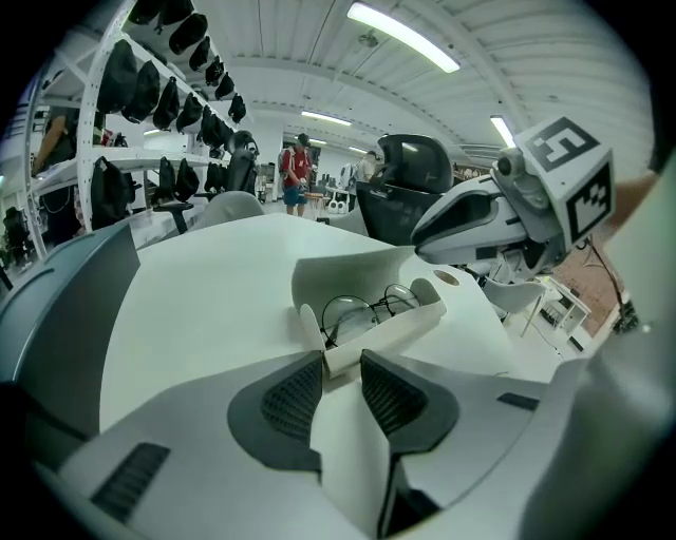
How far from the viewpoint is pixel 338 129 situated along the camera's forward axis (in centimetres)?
323.8

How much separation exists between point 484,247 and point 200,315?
262mm

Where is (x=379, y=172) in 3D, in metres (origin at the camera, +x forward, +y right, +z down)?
(0.503, 0.130, -0.354)

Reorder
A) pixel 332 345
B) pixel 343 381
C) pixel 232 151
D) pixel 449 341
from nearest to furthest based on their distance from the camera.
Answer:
pixel 343 381
pixel 332 345
pixel 449 341
pixel 232 151

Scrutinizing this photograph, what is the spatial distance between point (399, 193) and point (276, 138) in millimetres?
5043

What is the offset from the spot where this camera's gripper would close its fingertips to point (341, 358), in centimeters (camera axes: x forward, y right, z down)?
(0.7, -0.9, 1.4)

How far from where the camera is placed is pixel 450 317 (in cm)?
19.5

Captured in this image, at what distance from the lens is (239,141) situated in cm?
68.4

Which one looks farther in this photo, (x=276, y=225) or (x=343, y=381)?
(x=276, y=225)

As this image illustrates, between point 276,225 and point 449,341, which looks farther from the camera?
point 276,225

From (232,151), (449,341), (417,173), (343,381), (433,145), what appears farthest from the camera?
(232,151)

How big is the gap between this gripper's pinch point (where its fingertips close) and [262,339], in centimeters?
7.7

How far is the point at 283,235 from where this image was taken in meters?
0.331

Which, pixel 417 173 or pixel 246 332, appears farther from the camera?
pixel 417 173

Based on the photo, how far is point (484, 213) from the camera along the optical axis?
0.135 metres

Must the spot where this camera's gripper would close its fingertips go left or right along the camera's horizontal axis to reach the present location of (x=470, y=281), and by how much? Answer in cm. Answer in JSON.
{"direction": "right", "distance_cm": 29.5}

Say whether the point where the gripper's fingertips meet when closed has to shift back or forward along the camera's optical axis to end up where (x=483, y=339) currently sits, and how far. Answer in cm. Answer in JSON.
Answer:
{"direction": "forward", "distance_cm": 5.4}

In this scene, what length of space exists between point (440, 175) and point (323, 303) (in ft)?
1.706

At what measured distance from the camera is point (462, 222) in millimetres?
162

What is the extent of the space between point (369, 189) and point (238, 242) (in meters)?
0.482

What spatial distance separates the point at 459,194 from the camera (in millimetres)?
141

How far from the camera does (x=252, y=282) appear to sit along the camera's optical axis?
18.2 centimetres

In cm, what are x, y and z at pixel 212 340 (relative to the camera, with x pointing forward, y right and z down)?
(10.5, -10.8, 5.6)

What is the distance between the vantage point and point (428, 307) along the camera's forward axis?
0.540 ft

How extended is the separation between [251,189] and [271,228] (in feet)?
10.127

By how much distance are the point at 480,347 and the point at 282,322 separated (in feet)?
0.763

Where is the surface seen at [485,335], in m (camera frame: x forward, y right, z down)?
(0.169, 0.197, 0.088)
